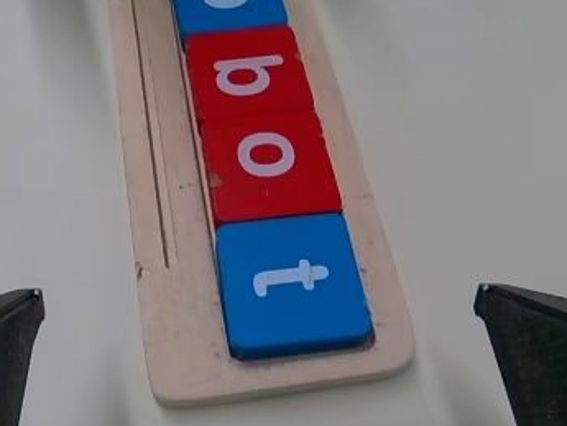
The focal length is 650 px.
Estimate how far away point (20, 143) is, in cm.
17.9
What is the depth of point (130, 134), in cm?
17.7
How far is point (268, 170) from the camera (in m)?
0.164
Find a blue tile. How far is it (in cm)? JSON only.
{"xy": [291, 285], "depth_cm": 15.1}
